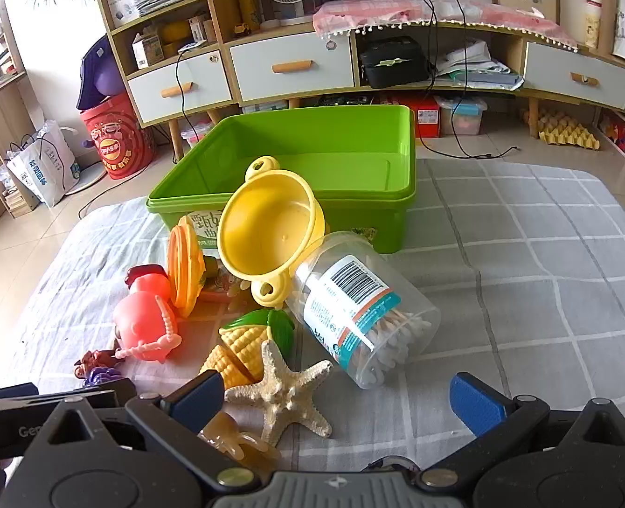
Question: Which is nearer to us in this shot, point (501,252) or point (580,134)?
Answer: point (501,252)

Question: what is distance between point (505,236) and point (575,350)
Answer: approx. 5.1 in

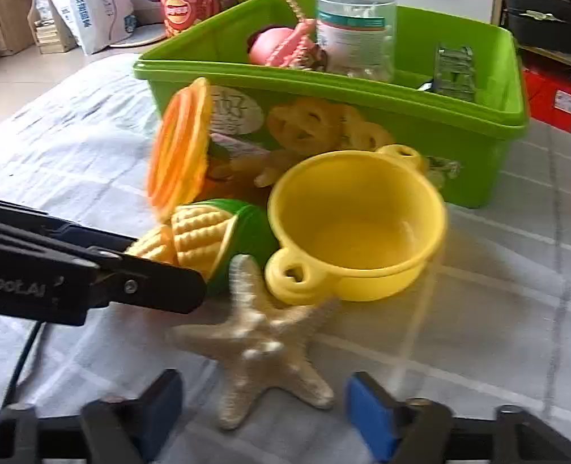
Question: Which is nearer to us in this shot, point (472,280) or point (222,350)?
Answer: point (222,350)

Question: what is distance between point (290,283) and point (543,8)
Answer: approx. 37.4 in

